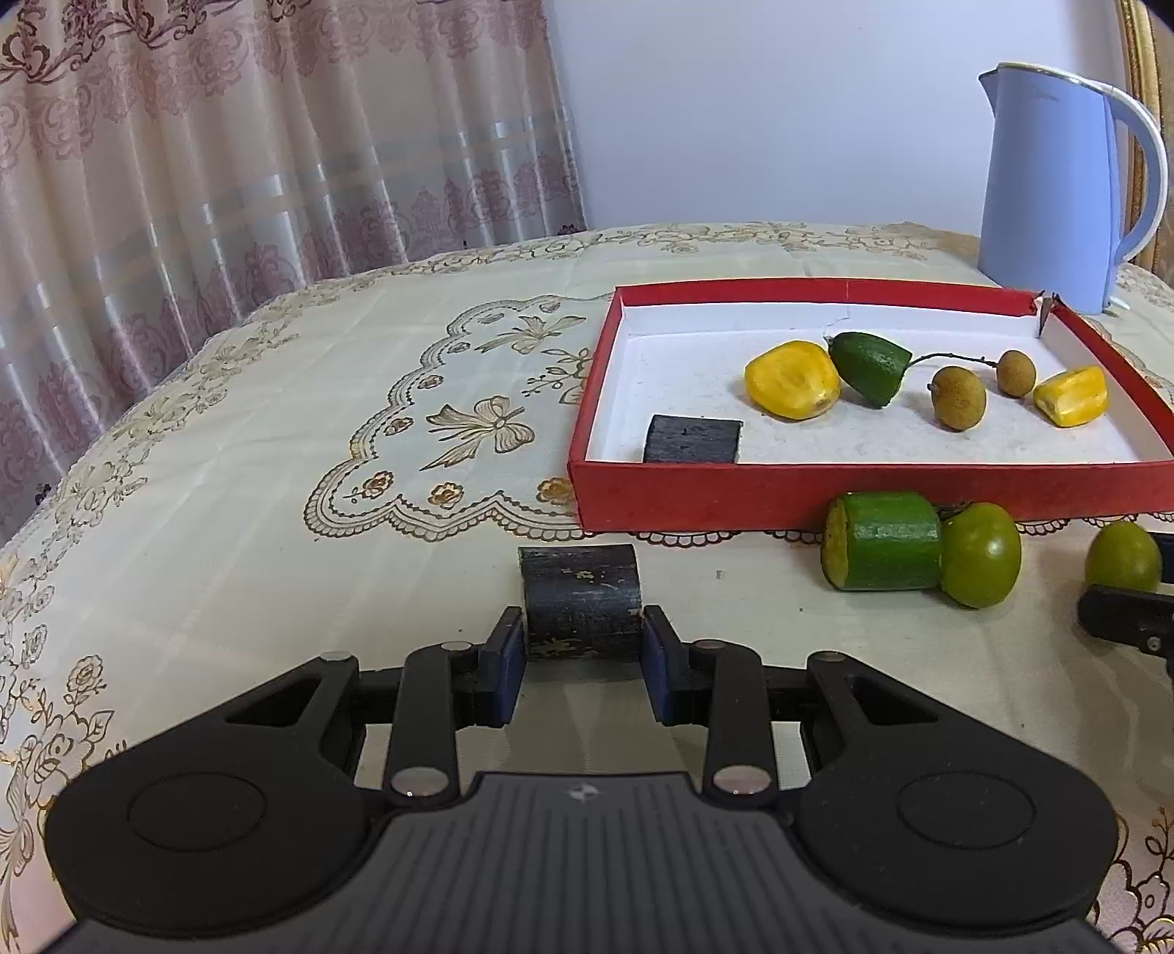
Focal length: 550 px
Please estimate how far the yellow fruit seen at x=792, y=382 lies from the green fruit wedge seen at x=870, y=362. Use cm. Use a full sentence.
Taking depth into account, the yellow fruit seen at x=792, y=382 and the green fruit wedge seen at x=870, y=362 are 4.1 cm apart.
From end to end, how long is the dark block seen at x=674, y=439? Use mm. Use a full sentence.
Physically, the dark block seen at x=674, y=439 is about 33 mm in length.
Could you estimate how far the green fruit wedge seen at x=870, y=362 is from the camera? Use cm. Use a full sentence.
Along the camera's viewing axis, the green fruit wedge seen at x=870, y=362 is 23.1 cm out.
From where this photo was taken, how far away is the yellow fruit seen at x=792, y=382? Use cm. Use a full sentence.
The distance from the camera to the yellow fruit seen at x=792, y=382 is 24.0 cm.
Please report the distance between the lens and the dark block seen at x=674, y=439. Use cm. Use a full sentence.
Along the camera's viewing axis, the dark block seen at x=674, y=439 is 19.5 cm out.
